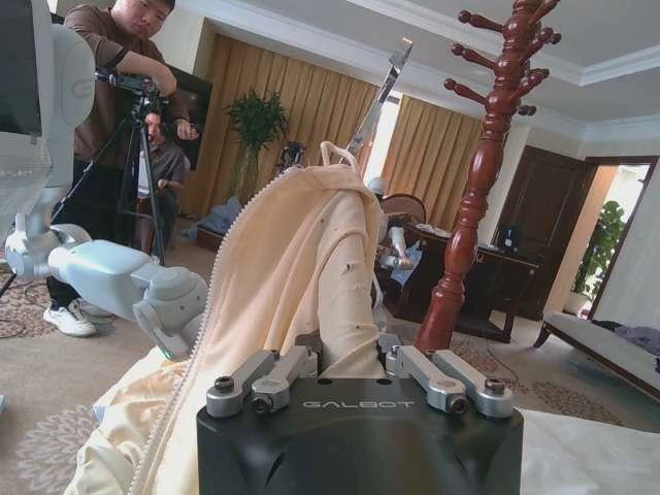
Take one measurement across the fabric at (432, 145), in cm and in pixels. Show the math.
Physical size ≈ 117.5 cm
Endpoints: (417, 197), (444, 108)
Size in the image = √((444 − 417)² + (197 − 108)²) = 93 px
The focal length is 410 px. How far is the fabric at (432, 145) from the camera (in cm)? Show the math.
Distance = focal length × physical size / size in the image = 410 × 117.5 / 93 = 518.0 cm
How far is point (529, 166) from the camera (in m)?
4.813
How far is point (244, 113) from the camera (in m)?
4.423
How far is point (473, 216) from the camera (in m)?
1.089
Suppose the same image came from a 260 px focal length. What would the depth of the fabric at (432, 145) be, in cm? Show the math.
Distance = focal length × physical size / size in the image = 260 × 117.5 / 93 = 328.5 cm
